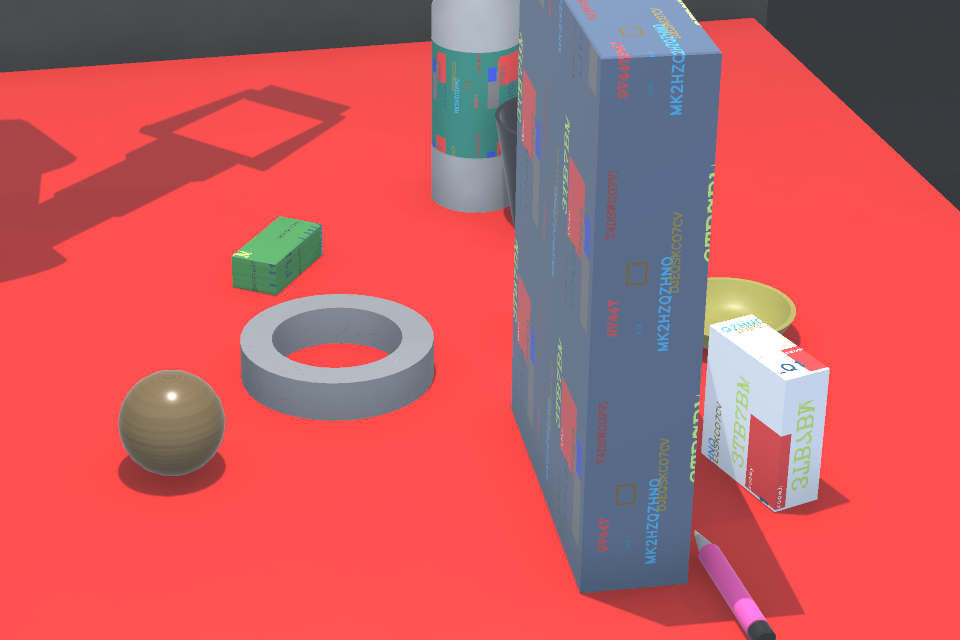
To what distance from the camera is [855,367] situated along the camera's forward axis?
130.7 cm

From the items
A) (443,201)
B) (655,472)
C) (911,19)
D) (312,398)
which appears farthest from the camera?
(911,19)

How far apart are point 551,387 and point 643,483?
0.087 meters

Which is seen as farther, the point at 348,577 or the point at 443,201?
the point at 443,201

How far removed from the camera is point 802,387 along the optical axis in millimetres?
1132

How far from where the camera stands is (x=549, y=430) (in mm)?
1143

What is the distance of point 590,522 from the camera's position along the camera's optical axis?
107.3cm

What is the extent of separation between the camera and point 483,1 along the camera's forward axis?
56.48 inches

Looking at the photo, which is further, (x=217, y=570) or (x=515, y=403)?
(x=515, y=403)

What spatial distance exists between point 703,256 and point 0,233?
612 mm

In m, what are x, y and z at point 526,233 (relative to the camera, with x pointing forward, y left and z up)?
(1.171, -0.025, 0.046)

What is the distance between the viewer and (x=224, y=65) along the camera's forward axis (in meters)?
1.745

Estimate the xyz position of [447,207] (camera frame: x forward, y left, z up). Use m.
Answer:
(1.504, 0.022, 0.077)

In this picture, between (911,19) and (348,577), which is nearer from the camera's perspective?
(348,577)

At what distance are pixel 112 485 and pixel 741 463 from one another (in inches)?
13.25

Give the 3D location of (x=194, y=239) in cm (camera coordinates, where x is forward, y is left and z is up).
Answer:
(145.5, 18.9, 5.3)

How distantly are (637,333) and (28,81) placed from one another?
2.701 feet

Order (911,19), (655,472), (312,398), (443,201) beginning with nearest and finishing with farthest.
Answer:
(655,472) → (312,398) → (443,201) → (911,19)

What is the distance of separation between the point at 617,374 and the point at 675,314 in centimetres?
4.0

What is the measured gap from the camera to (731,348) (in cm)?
116.4

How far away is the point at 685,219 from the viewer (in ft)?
3.302

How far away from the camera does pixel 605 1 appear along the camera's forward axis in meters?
1.030

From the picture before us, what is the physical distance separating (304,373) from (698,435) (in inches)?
8.82
